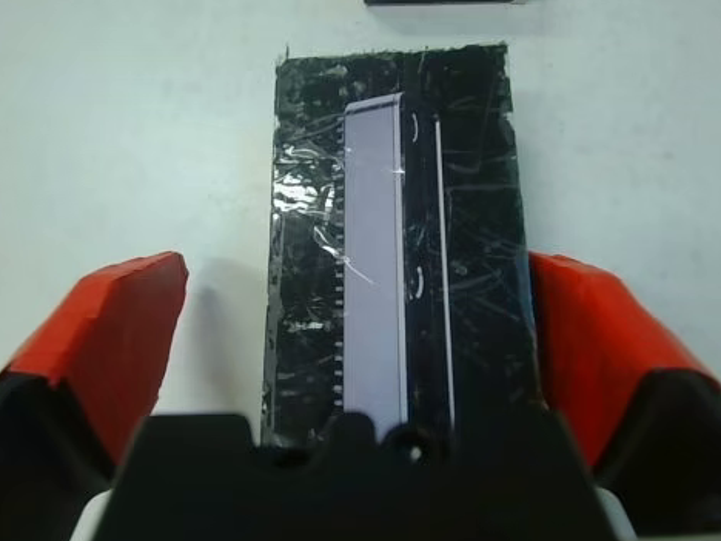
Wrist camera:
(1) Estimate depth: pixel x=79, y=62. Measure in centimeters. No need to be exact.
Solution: 16 centimeters
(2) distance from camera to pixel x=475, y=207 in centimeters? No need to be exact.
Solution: 10 centimeters
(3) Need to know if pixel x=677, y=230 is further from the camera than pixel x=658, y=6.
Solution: No
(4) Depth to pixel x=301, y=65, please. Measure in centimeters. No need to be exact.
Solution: 11 centimeters
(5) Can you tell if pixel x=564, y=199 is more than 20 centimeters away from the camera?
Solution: No
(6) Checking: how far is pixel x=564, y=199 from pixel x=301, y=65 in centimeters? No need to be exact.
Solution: 8 centimeters
